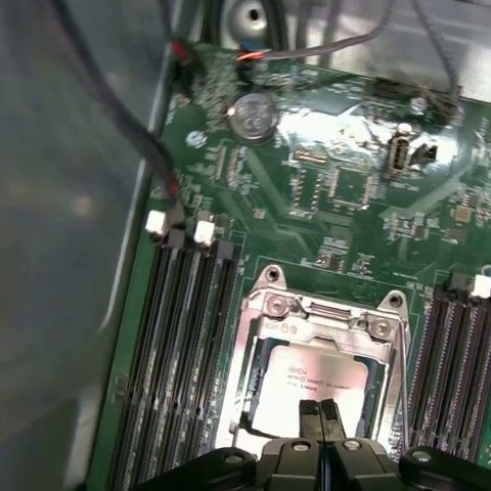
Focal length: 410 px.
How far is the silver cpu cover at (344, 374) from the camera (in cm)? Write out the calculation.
Real size ~ 7.7 cm
Opposite edges: (233, 353), (406, 387)
Apparent size = sqrt((406 - 233)**2 + (387 - 353)**2) = 176 px
Depth = focal length * real size / apparent size = 410 * 7.7 / 176 = 17.9 cm
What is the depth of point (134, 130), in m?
0.121
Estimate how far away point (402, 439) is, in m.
0.175
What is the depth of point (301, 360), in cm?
17.0
